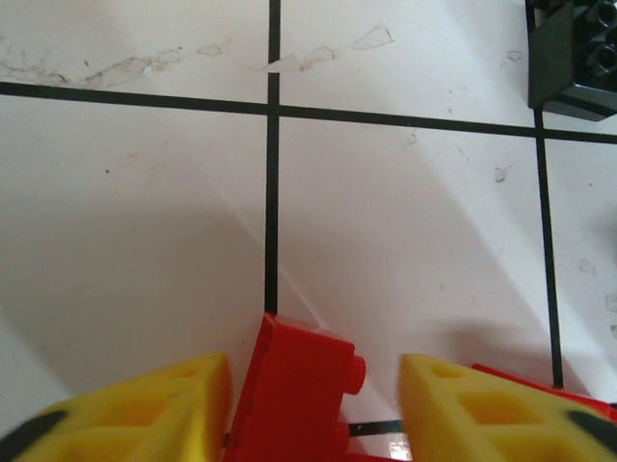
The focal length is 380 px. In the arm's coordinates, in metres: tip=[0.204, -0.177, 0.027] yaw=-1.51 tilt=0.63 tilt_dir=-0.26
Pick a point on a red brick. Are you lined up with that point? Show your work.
Red brick: pixel (294, 394)
Where the gripper would land, going straight down: (312, 371)
Error right in the picture ≈ -0.005 m
Error up in the picture ≈ -0.003 m
Picture right, in the arm's axes = (cos(yaw), sin(yaw)) = (cos(-1.51), sin(-1.51)) = (0.061, -0.998)
Picture up, in the arm's axes = (-sin(yaw), cos(yaw)) = (0.998, 0.061)
Move = error right · picture right + error up · picture up = -0.005 · (0.061, -0.998) + (-0.003) · (0.998, 0.061) = (-0.003, 0.005) m
Goal = tip + move = (0.204, -0.177) + (-0.003, 0.005) = (0.201, -0.172) m
Distance to move = √((-0.003)² + 0.005²) = 0.006 m
Lined up (within 0.02 m)? 0.006 < 0.02, so yes
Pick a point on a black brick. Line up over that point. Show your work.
Black brick: pixel (574, 58)
Where the gripper would land, going straight down: (312, 371)
Error right in the picture ≈ 0.090 m
Error up in the picture ≈ 0.096 m
Picture right, in the arm's axes = (cos(yaw), sin(yaw)) = (cos(-1.51), sin(-1.51)) = (0.061, -0.998)
Picture up, in the arm's axes = (-sin(yaw), cos(yaw)) = (0.998, 0.061)
Move = error right · picture right + error up · picture up = 0.090 · (0.061, -0.998) + 0.096 · (0.998, 0.061) = (0.101, -0.084) m
Goal = tip + move = (0.204, -0.177) + (0.101, -0.084) = (0.305, -0.261) m
Distance to move = √(0.101² + (-0.084)²) = 0.131 m
Lined up to begin with (within 0.02 m)? 0.131 ≥ 0.02, so no
